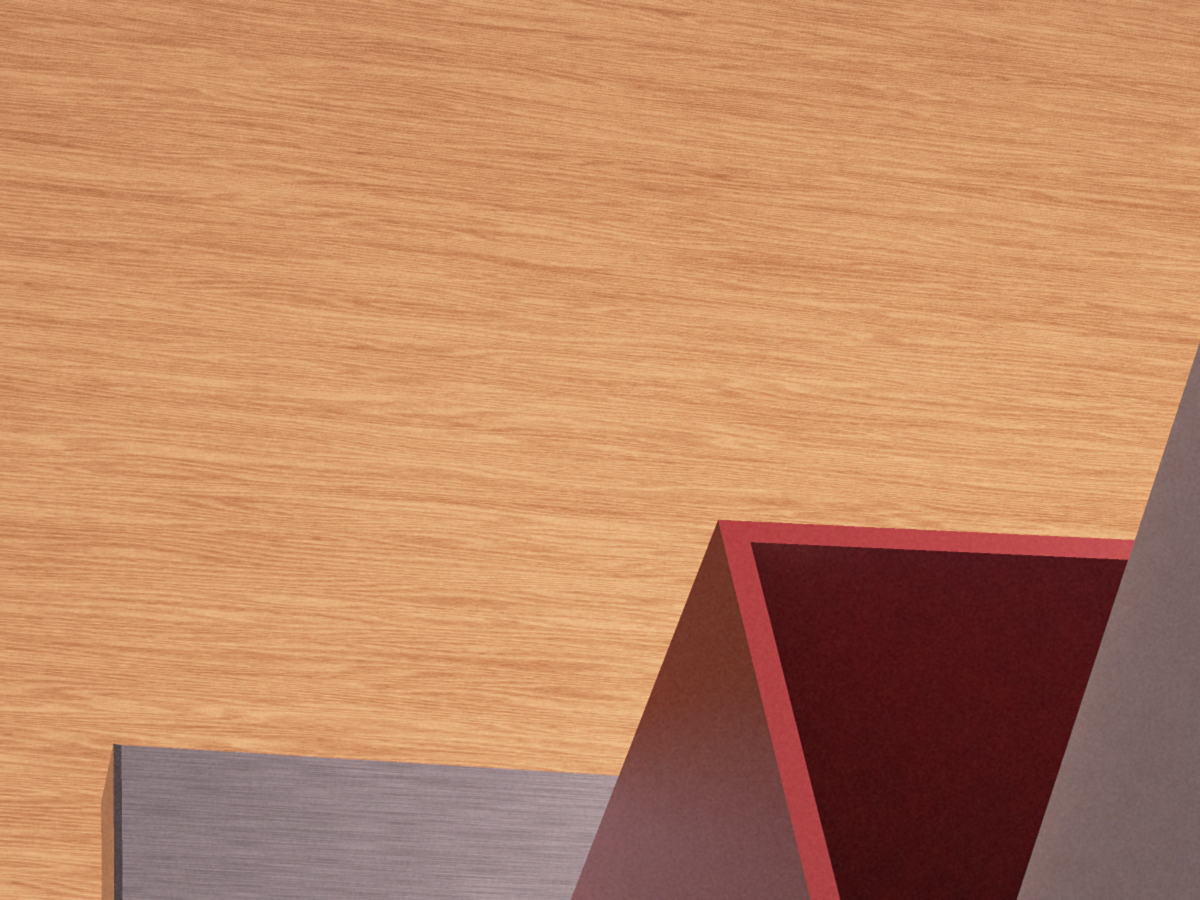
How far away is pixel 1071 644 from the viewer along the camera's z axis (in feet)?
2.540

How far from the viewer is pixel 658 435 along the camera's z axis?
236.2 centimetres

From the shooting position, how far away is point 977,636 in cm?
76.6

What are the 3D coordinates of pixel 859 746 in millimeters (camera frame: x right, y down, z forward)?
(65, 74, 791)

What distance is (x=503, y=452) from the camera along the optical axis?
2310 millimetres

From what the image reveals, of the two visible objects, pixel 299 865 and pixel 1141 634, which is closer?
pixel 1141 634

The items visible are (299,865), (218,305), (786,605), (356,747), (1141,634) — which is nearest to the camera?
(1141,634)

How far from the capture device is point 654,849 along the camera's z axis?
763 millimetres

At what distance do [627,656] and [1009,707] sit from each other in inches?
55.66

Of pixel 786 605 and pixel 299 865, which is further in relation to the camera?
pixel 299 865

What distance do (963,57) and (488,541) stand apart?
0.798m

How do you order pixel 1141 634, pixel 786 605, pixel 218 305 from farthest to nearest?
pixel 218 305 → pixel 786 605 → pixel 1141 634

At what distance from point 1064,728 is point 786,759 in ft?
0.458

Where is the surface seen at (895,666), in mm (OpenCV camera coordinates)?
(72, 53, 770)

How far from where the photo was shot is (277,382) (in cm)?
230.5

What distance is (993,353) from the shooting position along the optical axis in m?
2.521

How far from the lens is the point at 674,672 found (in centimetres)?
75.5

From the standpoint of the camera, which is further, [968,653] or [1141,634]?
[968,653]

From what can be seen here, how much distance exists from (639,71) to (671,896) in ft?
6.454

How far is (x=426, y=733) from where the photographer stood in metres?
2.106

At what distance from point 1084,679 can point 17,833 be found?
129.3 centimetres

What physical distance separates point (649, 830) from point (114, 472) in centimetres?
148.0

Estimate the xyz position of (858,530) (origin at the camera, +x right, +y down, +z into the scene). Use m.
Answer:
(0.061, 0.019, 0.738)
